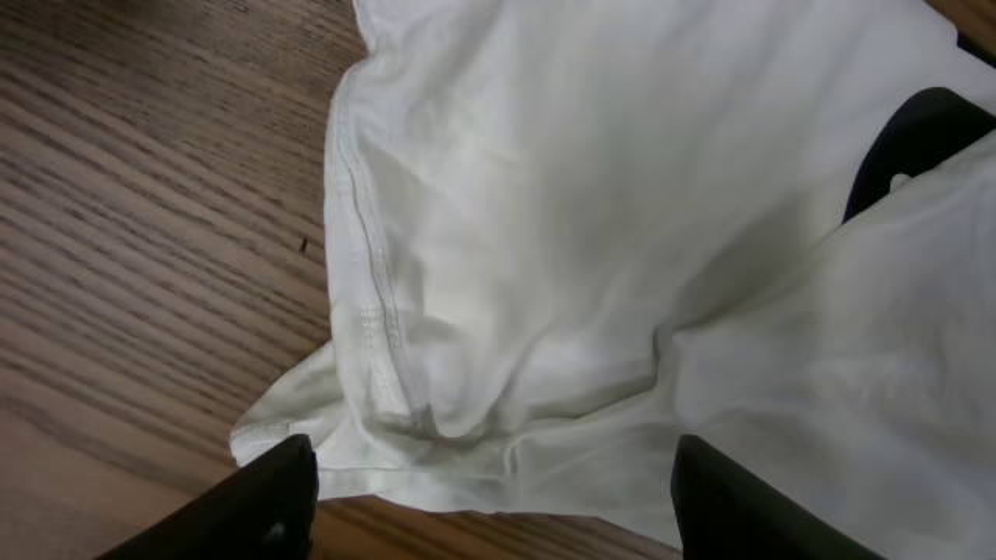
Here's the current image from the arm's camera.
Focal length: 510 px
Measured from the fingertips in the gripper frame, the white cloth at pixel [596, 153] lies 2.8 cm to the right, 4.2 cm up and 7.4 cm forward.
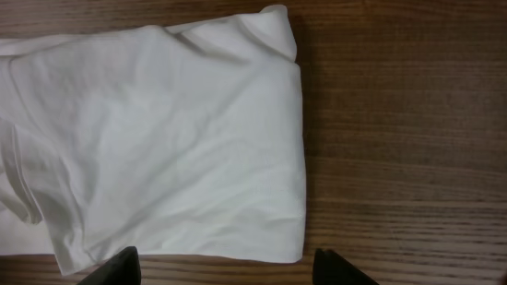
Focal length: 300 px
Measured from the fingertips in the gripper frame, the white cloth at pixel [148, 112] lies 6.0 cm to the left, 0.9 cm up and 13.1 cm forward.
